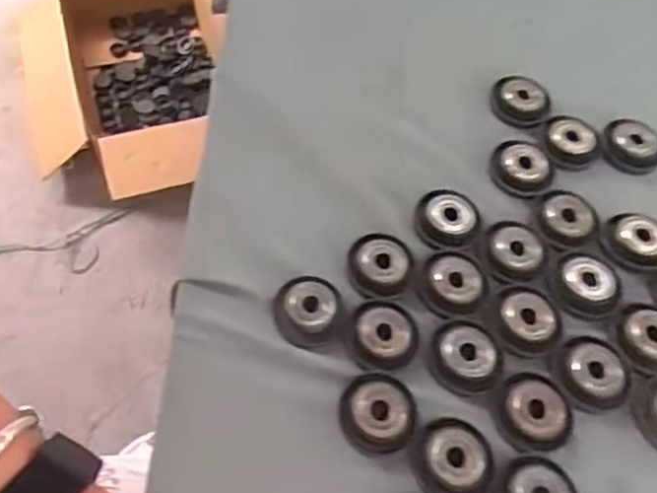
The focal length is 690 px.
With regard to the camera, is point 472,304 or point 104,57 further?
point 104,57

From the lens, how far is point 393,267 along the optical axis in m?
0.33

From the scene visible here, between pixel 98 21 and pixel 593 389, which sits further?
pixel 98 21

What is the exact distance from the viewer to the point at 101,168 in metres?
0.98

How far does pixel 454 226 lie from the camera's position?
34.0 centimetres

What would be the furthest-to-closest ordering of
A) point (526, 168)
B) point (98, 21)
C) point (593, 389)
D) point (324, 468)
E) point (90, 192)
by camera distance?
point (98, 21)
point (90, 192)
point (526, 168)
point (593, 389)
point (324, 468)

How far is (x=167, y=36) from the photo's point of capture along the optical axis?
1253 mm

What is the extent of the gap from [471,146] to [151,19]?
3.398 ft

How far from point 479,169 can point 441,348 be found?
104mm

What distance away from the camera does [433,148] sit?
370 mm

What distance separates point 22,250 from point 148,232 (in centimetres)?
19.8

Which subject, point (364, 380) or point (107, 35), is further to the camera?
point (107, 35)

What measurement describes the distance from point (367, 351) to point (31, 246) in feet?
2.85

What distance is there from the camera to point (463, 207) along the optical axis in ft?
1.12

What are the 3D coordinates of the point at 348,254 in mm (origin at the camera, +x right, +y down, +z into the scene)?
(8, 2, 330)

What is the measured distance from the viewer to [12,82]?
1.20 meters

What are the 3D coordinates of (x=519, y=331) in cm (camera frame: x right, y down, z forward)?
(8.3, 3.6, 32.3)

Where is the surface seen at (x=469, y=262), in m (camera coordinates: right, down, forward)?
(0.064, 0.006, 0.334)

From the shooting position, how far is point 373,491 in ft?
0.94

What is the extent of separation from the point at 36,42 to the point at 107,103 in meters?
0.20

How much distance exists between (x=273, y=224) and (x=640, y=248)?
175 millimetres

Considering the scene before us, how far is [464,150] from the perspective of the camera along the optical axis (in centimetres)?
37.3

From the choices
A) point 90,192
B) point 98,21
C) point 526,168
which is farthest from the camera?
point 98,21
